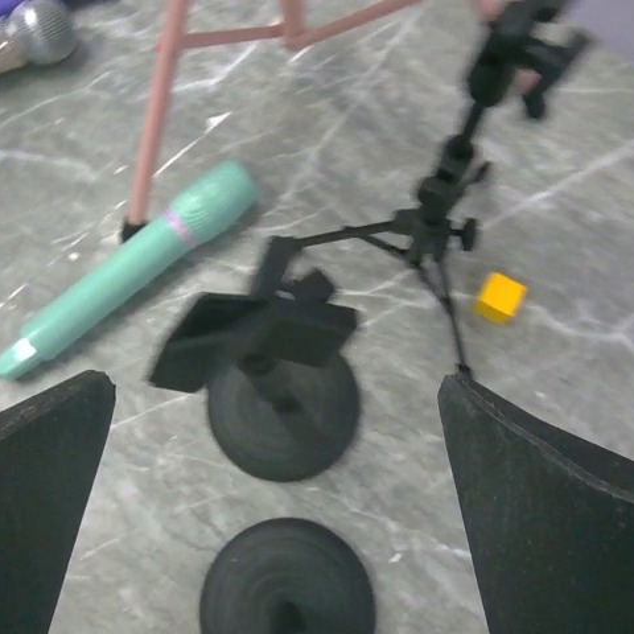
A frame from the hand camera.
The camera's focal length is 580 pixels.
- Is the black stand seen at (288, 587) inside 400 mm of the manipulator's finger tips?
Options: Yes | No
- Yes
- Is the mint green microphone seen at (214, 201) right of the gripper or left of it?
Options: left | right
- left
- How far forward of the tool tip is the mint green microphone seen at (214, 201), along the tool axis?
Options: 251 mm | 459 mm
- 251 mm
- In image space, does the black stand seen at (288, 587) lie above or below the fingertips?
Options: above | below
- below
